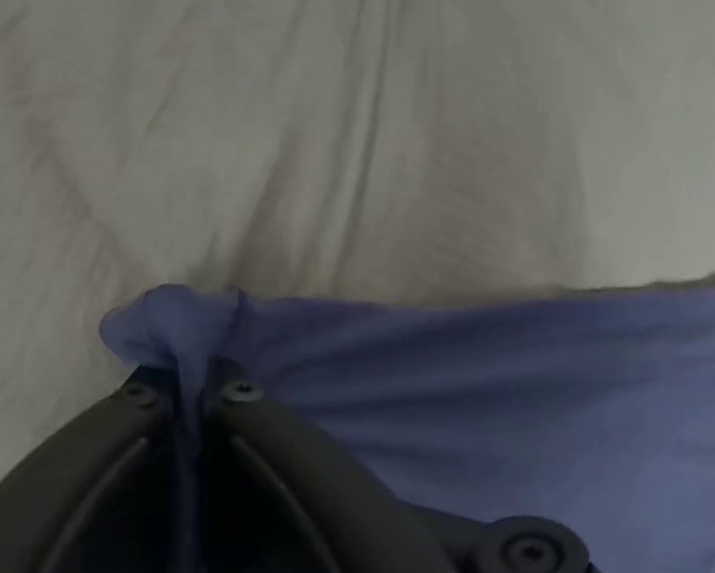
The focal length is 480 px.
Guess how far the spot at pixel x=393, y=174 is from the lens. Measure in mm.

approximately 146 mm

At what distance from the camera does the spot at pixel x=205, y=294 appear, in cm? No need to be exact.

approximately 12 cm

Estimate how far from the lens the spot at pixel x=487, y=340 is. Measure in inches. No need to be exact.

approximately 6 in

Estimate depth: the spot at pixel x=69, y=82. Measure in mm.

approximately 107 mm

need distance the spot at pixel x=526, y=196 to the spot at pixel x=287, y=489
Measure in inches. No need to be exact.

approximately 5 in

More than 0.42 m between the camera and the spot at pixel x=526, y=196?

no

